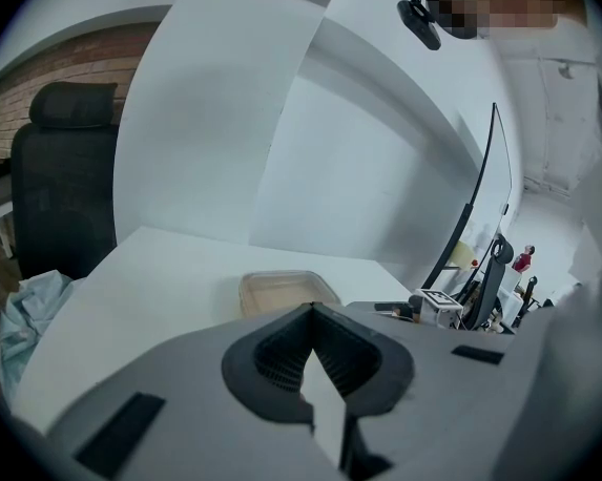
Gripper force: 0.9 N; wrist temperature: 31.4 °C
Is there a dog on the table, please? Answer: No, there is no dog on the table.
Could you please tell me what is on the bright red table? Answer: The table is white, not red; a clear, shallow container is on it.
How far apart, point to point, are the tray seen at x=279, y=290 and point x=186, y=220 (centimeters)? Answer: Approximately 29.6 centimeters.
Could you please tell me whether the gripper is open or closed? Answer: It looks closed.
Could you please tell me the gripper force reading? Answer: 0.9 N
